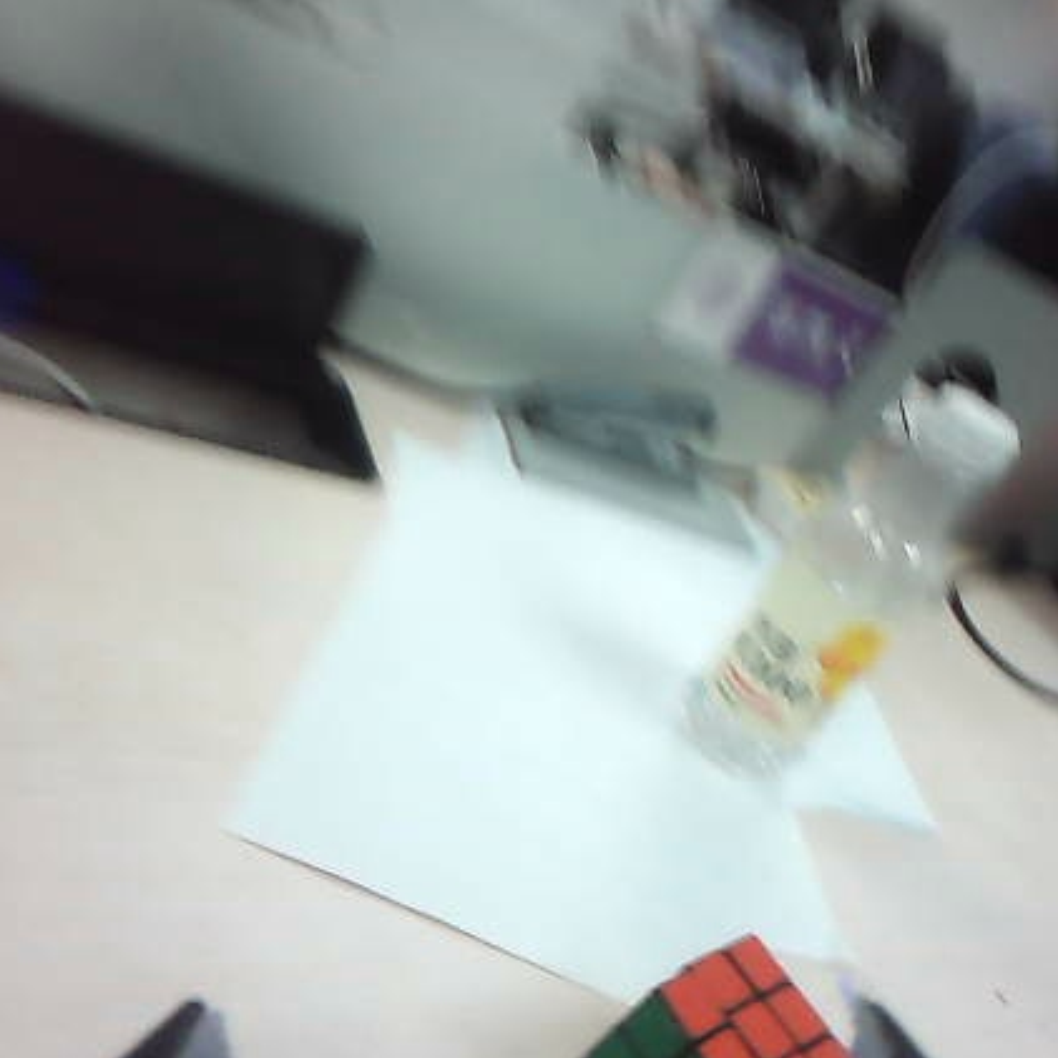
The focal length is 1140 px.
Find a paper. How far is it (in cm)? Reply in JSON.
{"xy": [478, 760], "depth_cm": 45.4}
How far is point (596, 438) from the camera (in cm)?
74.3
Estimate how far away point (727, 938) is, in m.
0.449
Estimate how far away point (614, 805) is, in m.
0.477
